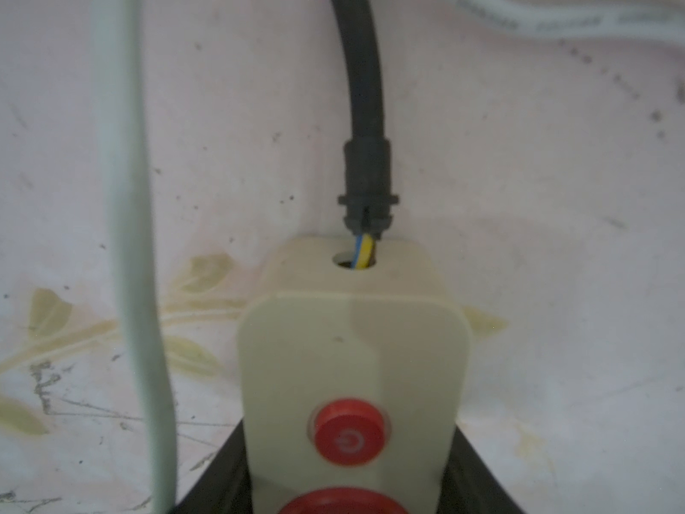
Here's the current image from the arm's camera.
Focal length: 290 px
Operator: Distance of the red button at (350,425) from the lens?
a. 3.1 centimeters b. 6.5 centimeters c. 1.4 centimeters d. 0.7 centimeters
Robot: b
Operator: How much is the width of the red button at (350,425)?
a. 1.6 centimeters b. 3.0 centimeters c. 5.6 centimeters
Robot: a
